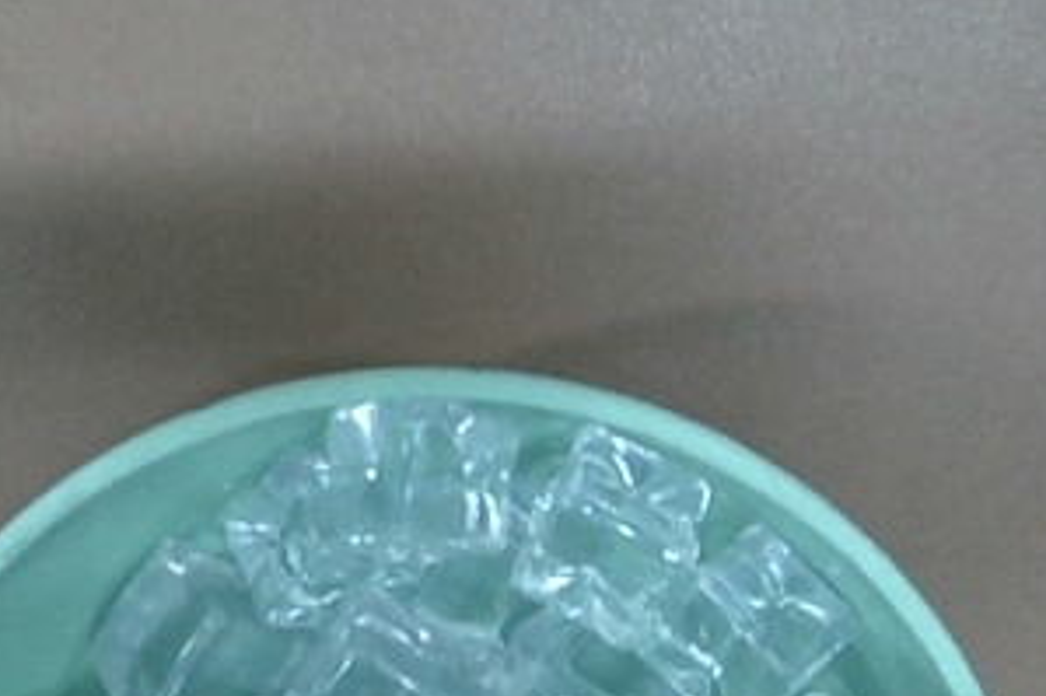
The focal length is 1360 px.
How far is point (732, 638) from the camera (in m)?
0.173
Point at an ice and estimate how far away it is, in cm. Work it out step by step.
Location: (620, 508)
Opposite edges: (541, 495), (687, 578)
Size in the image = sqrt((687 - 541)**2 + (578 - 495)**2) = 168 px
Actual size ~ 2.1 cm
Depth = focal length * actual size / size in the image = 1360 * 2.1 / 168 = 17.0 cm
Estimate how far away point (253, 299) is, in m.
0.194
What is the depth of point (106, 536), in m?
0.168
